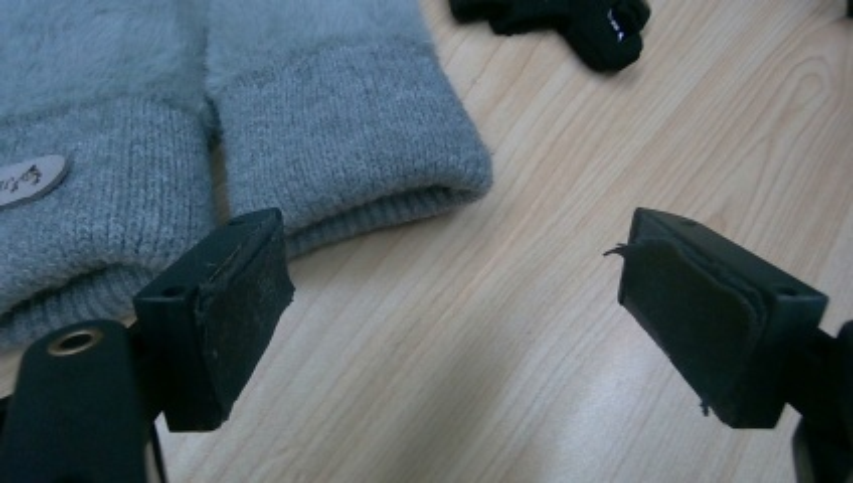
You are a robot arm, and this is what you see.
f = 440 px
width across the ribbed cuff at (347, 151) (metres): 0.085
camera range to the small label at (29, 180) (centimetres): 13.1
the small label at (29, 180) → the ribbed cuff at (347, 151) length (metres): 0.096
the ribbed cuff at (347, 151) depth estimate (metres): 0.141
